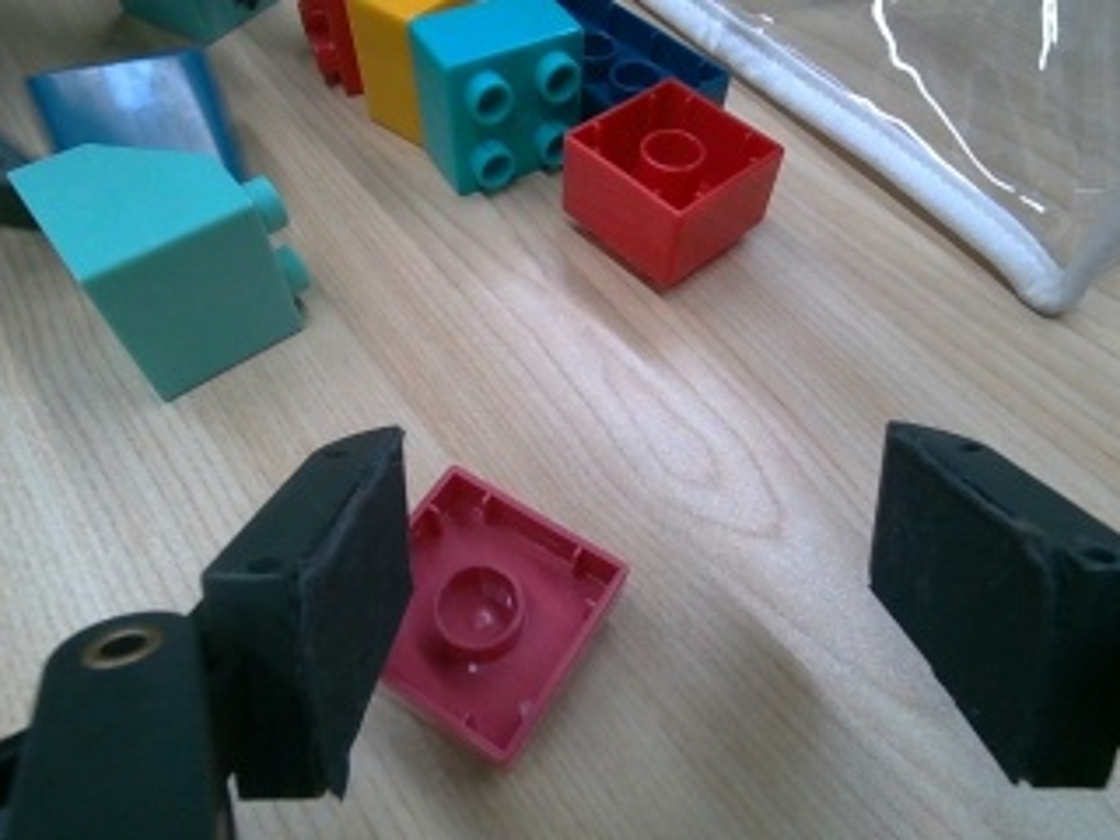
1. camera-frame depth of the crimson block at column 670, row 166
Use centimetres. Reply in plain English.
The range from the camera to the crimson block at column 670, row 166 is 15.7 cm.
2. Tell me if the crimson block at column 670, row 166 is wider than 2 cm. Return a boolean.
True
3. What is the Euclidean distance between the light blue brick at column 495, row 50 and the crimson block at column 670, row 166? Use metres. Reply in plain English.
The real-world distance between the light blue brick at column 495, row 50 and the crimson block at column 670, row 166 is approximately 0.042 m.
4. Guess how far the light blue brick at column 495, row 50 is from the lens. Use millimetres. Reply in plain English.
The light blue brick at column 495, row 50 is at a depth of 150 mm.
